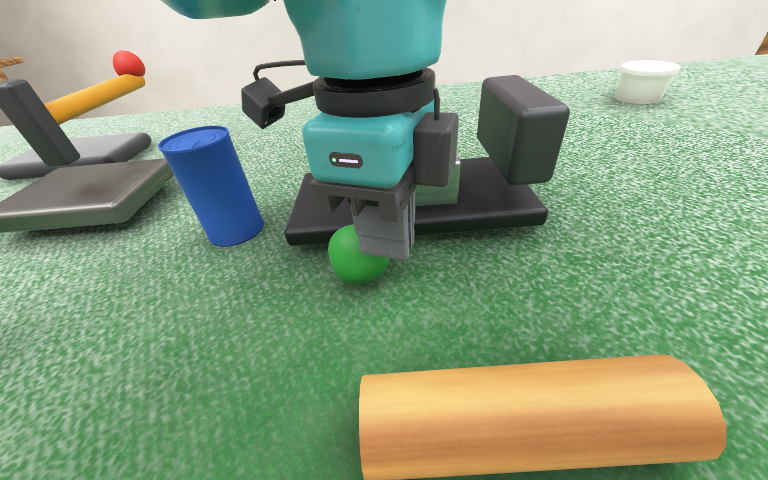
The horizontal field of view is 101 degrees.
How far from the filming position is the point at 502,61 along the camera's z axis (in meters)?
2.540

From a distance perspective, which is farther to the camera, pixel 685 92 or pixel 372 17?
pixel 685 92

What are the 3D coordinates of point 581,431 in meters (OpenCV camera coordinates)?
(0.098, 0.095, 0.158)

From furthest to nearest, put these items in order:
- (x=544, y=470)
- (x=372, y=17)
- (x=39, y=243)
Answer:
(x=39, y=243)
(x=544, y=470)
(x=372, y=17)

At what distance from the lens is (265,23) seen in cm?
233.7

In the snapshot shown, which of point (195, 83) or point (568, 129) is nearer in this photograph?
point (568, 129)

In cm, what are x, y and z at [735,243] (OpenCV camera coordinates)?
(34.7, 0.3, 31.5)

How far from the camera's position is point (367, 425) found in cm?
16.4

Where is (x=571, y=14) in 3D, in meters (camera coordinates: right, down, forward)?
(1.385, -1.665, 2.360)

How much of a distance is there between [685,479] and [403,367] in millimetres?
170

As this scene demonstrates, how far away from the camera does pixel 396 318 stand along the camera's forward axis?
0.278 metres

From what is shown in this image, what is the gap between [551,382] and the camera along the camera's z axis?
0.172 metres

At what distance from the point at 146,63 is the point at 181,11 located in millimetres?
3178

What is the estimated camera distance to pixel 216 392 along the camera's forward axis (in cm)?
23.9

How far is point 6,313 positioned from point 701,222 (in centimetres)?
72.7

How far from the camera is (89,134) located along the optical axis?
2.533 ft

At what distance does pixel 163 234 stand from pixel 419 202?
329 mm

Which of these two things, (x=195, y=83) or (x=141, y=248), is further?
(x=195, y=83)

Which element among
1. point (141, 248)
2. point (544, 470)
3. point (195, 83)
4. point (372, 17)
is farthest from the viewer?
point (195, 83)

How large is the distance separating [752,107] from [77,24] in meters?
3.606

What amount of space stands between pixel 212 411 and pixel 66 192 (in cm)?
40.4

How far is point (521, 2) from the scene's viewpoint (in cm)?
230.6

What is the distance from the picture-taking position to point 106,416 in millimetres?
231
